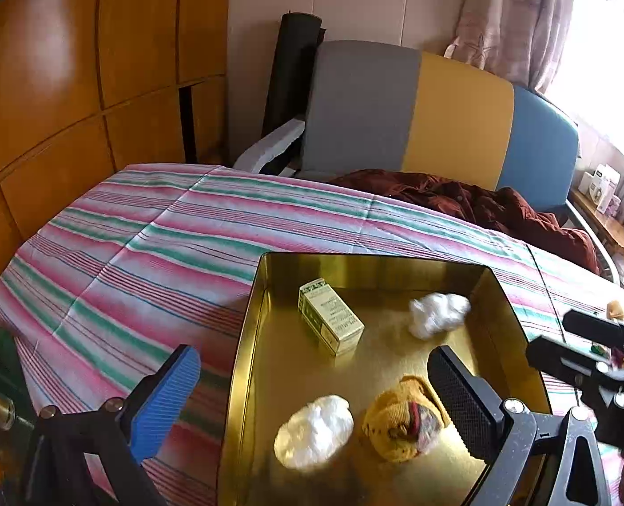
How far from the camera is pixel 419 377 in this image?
196 millimetres

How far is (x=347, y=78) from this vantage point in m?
0.822

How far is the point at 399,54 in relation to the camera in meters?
0.739

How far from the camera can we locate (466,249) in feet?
1.290

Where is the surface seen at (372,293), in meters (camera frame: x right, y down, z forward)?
(0.070, 0.047, 0.311)

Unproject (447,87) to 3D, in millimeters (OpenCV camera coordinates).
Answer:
(468, -584, 737)

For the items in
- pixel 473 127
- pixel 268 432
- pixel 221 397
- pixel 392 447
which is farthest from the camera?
pixel 473 127

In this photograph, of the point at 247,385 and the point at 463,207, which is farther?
the point at 463,207

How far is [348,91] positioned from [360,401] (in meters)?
0.949

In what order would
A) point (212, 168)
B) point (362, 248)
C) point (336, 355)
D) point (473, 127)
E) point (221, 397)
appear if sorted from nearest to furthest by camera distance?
point (221, 397)
point (336, 355)
point (362, 248)
point (212, 168)
point (473, 127)

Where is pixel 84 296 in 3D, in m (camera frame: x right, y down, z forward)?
(-0.306, 0.053, 0.269)

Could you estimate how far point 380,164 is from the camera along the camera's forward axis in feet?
3.039

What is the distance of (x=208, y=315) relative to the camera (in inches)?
10.81

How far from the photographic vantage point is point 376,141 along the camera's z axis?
89.4 cm

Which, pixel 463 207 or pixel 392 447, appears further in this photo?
pixel 463 207

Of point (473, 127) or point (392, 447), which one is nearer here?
point (392, 447)

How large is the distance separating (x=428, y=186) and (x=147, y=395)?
0.716 m

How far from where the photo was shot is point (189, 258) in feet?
1.114

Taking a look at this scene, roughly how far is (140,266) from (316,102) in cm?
84.0

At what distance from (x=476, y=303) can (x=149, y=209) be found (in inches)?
21.05

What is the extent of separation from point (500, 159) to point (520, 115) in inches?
8.24

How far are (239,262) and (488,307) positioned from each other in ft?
1.037

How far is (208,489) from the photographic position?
0.463 ft
